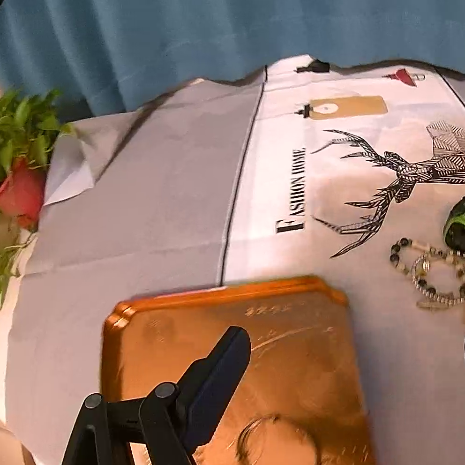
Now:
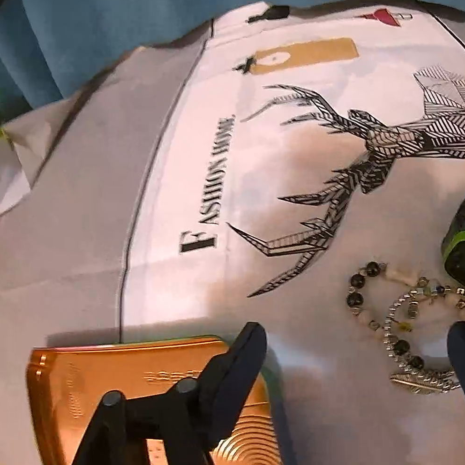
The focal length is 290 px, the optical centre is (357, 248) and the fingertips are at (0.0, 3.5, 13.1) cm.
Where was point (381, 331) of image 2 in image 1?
[410, 275]
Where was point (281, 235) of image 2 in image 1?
[349, 223]
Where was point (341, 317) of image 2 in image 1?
[386, 267]
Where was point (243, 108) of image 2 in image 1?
[310, 144]
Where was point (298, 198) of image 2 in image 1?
[357, 204]
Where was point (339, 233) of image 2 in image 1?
[383, 223]
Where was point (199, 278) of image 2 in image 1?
[293, 247]
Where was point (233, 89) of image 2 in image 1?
[299, 129]
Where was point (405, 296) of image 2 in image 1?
[422, 256]
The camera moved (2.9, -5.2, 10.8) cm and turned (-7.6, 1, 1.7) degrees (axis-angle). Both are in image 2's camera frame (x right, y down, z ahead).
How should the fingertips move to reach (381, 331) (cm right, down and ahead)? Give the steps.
Same point in image 1: (410, 275)
Lens distortion: small
Without the rotation = (410, 275) rotated by (7.6, -1, -1.7) degrees = (405, 235)
Parallax in y = 235 - 331 = -96 px
Pixels from centre = 235 - 248 = -13 px
Depth = (focal length * move down - pixels from centre * move ahead) / parallax = (290 * (-5.2) - (-13) * 10.8) / (-96) = (-1508 - (-140.4)) / (-96) = -1367.6 / (-96) = 14.2 cm
Right of the camera ~ 1.2 cm
Down from the camera ~ 4.3 cm
Offset = (right, down, depth) - fingertips = (1.2, 4.3, 14.2) - (0.0, 3.5, 13.1) = (1.2, 0.8, 1.1) cm
Between the fingers? maybe
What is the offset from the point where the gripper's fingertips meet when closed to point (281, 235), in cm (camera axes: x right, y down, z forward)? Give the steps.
Same point in image 1: (349, 223)
Lens distortion: small
Without the rotation = (349, 223) rotated by (7.6, -1, -1.7) degrees = (342, 184)
Parallax in x = 342 - 281 = 61 px
Pixels from centre = 342 - 357 = -15 px
Depth = (focal length * move right - pixels from centre * move ahead) / parallax = (290 * 2.9 - (-15) * 10.8) / 61 = (841 - (-162)) / 61 = 1003 / 61 = 16.4 cm
Right of the camera = (x - centre x) * depth / focal length = (281 - 357) * 16.4 / 290 = -4.3 cm
Down from the camera = (y - centre y) * depth / focal length = (235 - 248) * 16.4 / 290 = -0.7 cm
Offset = (right, down, depth) - fingertips = (-4.3, -0.7, 16.4) - (0.0, 3.5, 13.1) = (-4.3, -4.2, 3.3) cm
Between the fingers? no
